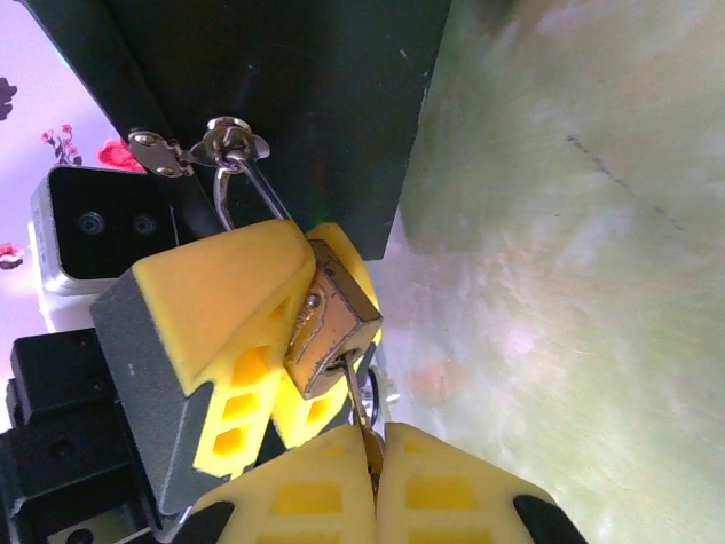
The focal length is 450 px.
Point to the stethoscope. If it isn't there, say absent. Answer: absent
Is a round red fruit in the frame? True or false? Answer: False.
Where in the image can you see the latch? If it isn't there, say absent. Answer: column 225, row 140
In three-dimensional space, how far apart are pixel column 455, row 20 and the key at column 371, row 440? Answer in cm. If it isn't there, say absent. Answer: About 14.7cm, straight-line.
